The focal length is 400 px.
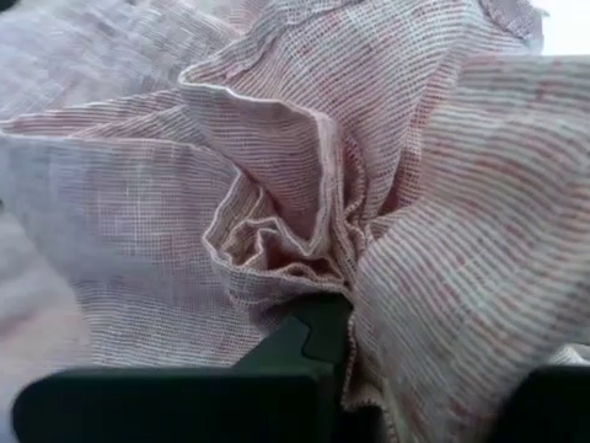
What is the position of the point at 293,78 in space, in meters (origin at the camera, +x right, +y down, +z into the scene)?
(0.000, -0.040, 0.111)

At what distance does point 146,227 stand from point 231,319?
0.038 m

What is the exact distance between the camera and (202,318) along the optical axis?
0.130m

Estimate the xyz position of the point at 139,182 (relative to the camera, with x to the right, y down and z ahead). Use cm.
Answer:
(-4.8, -1.2, 12.6)

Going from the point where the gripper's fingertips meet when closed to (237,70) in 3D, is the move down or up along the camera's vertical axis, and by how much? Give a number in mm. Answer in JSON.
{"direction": "up", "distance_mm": 61}

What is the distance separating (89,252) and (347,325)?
0.323 ft

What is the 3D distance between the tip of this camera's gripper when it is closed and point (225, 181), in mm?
50

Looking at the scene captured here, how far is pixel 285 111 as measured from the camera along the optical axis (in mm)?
105

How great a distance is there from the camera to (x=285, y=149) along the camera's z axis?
108mm

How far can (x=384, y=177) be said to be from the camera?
104mm

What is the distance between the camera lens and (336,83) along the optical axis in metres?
0.109

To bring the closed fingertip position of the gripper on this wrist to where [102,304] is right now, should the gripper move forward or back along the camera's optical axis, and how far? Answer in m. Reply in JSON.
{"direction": "forward", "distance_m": 0.030}

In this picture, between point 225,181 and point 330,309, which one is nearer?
point 330,309

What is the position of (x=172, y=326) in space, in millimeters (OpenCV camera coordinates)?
(-40, 34, 132)

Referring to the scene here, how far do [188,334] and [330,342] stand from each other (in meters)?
0.079

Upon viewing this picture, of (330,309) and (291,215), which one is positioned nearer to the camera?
(330,309)

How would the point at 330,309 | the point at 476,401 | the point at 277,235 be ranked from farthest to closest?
the point at 277,235, the point at 330,309, the point at 476,401

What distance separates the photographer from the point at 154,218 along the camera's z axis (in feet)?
0.411

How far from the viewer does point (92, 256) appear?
0.133m

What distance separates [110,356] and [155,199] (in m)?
0.055

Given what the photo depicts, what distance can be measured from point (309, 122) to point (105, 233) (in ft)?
0.242

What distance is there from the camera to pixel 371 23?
106 mm

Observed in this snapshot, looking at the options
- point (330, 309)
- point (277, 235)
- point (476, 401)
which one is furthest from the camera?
point (277, 235)

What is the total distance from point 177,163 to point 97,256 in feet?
0.134

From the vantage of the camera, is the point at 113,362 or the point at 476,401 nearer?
the point at 476,401

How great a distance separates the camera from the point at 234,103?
0.108 m

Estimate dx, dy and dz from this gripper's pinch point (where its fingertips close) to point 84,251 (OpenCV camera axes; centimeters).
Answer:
(-8.5, -0.9, 2.5)
